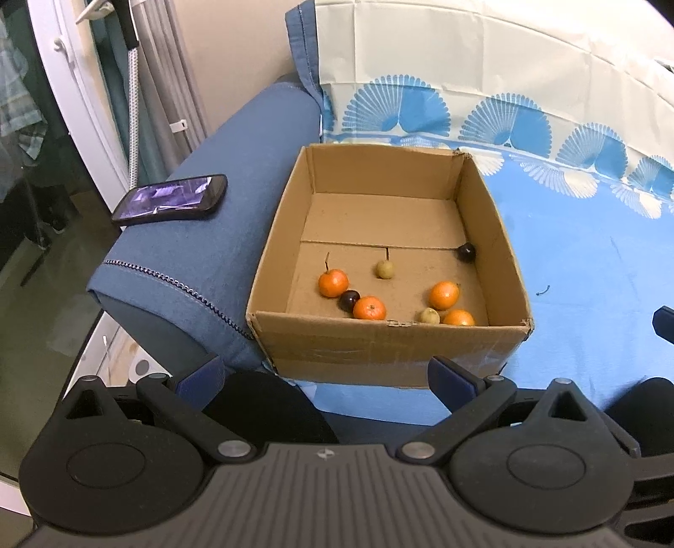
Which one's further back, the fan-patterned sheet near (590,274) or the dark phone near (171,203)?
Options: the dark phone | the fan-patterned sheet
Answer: the fan-patterned sheet
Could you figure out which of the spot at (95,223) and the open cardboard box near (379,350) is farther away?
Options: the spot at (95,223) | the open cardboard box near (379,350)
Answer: the spot at (95,223)
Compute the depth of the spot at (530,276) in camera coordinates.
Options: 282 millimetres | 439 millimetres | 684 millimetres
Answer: 439 millimetres
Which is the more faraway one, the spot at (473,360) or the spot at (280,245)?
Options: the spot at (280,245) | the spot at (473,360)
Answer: the spot at (280,245)
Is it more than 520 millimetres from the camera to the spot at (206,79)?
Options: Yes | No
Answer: Yes
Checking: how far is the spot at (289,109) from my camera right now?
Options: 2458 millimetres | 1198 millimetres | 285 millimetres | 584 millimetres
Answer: 584 millimetres
